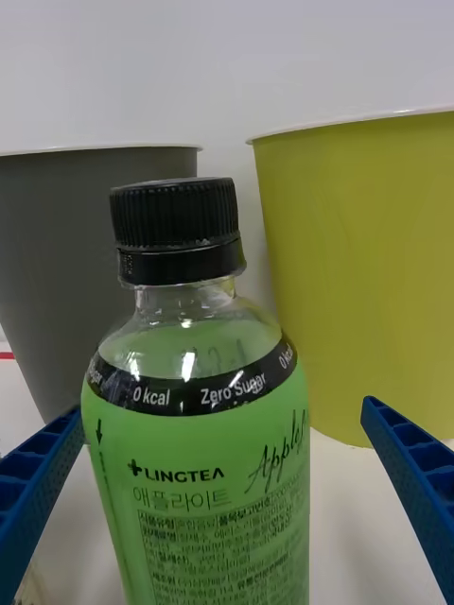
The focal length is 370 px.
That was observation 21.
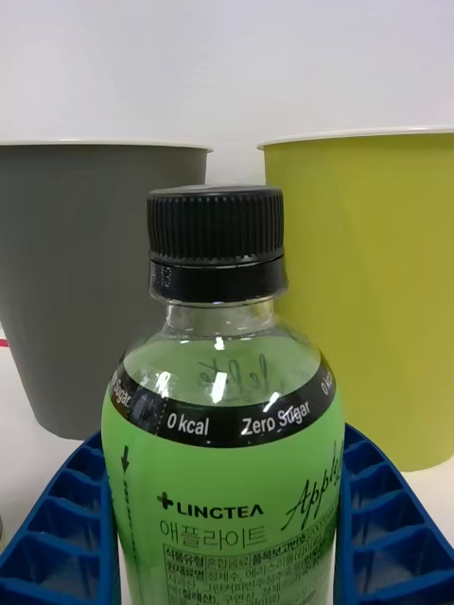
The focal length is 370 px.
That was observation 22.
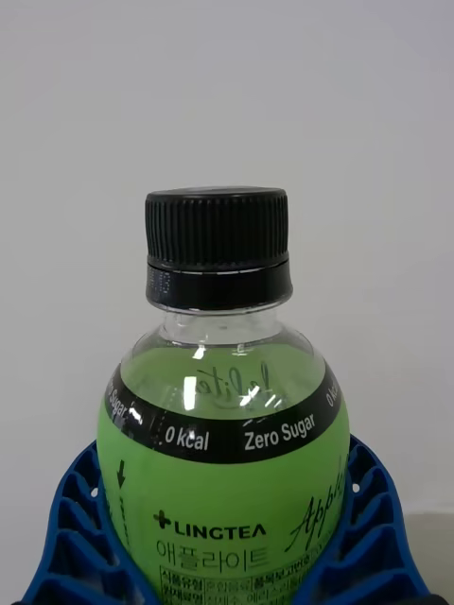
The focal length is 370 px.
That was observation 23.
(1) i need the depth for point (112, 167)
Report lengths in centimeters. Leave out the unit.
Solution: 33.2
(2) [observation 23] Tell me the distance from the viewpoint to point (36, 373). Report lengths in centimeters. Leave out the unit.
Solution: 35.6
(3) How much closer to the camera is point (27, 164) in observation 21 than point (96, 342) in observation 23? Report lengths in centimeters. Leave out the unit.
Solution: 14.1
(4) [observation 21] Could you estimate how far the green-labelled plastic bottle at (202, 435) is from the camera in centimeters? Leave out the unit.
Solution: 7.7
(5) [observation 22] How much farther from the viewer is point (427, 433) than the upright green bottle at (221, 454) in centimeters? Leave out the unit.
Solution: 17.8
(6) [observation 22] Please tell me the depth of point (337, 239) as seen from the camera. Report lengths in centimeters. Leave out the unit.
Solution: 22.2
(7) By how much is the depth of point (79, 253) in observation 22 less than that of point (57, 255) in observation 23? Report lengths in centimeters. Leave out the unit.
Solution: 11.2
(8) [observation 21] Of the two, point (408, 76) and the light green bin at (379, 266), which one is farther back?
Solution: point (408, 76)
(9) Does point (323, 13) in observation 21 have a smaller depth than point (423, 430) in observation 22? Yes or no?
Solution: no
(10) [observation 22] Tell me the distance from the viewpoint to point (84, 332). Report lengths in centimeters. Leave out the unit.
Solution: 25.8
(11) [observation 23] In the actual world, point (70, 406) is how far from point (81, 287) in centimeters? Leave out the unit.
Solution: 11.5
